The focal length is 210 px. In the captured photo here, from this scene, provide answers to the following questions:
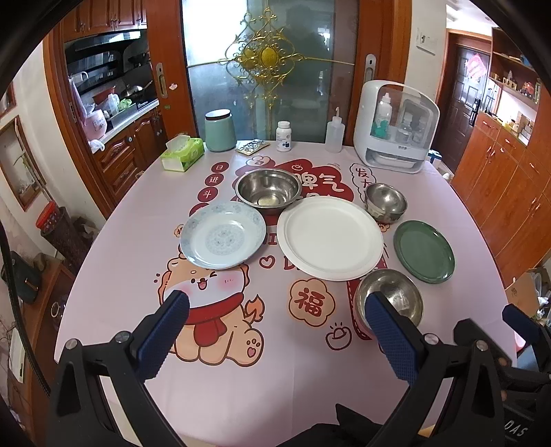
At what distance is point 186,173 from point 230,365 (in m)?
0.567

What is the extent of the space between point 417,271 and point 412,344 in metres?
0.394

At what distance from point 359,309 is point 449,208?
1.776 feet

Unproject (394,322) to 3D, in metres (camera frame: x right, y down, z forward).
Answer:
(0.054, 0.040, 0.077)

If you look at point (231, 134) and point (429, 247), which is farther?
point (231, 134)

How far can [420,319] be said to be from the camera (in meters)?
0.250

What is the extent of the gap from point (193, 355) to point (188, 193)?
0.423m

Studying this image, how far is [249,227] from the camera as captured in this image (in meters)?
0.454

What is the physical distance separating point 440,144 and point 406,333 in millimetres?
3528

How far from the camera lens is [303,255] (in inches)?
16.22

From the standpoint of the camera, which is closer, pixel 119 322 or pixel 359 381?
pixel 359 381

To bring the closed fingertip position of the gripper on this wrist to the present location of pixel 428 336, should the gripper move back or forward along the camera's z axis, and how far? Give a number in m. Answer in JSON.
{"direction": "back", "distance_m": 0.067}

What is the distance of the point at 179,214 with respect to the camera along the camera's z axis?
494 millimetres

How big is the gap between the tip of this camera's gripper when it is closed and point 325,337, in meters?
0.236

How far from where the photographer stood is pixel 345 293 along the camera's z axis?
358 millimetres

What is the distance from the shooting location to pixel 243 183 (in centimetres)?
50.2

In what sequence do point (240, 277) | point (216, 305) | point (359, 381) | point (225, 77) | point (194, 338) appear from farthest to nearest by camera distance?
point (225, 77) → point (240, 277) → point (216, 305) → point (194, 338) → point (359, 381)

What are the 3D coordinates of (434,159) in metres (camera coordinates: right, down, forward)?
(2.079, -0.959, 2.050)

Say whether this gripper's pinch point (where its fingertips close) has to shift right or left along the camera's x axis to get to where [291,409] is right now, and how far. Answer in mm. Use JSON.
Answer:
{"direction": "right", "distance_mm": 26}

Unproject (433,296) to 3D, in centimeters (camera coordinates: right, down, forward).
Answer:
(33.3, 13.2, 33.6)

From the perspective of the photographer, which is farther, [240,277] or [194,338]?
[240,277]

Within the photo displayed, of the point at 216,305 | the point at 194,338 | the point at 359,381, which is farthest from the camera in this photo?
the point at 216,305

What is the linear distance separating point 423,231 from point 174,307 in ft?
1.767

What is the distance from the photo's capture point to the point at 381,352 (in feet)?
0.916

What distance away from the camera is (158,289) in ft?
1.178

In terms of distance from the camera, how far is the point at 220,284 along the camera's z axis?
0.373 meters

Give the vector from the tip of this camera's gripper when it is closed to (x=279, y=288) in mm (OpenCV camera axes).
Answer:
(9, 63, 237)
